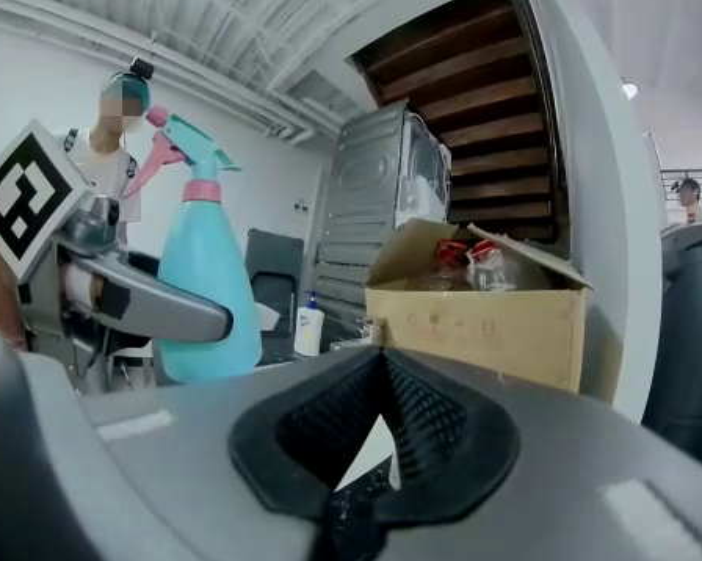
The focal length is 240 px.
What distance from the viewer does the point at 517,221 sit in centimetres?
189.0

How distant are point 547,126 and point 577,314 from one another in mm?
1566

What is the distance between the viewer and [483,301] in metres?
0.419

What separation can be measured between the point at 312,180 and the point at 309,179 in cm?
5.3

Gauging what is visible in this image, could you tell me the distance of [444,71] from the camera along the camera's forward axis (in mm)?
1146

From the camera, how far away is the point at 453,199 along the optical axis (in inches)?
79.29

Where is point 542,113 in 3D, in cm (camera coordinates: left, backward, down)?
(-124.1, -98.7, -104.4)

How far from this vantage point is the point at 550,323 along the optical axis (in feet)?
1.097

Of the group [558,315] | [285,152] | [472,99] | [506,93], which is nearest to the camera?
[558,315]

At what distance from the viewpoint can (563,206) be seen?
161.2 centimetres

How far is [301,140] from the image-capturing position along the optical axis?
2351 mm

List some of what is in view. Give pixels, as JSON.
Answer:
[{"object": "bottle", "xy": [202, 292]}]

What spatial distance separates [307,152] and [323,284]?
2214 mm

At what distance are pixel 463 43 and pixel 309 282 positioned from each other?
111.56 inches

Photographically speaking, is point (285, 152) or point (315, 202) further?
point (315, 202)

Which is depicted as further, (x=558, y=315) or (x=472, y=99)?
(x=472, y=99)

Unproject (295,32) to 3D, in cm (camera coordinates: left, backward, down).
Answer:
(51.5, -122.5, -188.0)

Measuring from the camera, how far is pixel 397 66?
4.248ft
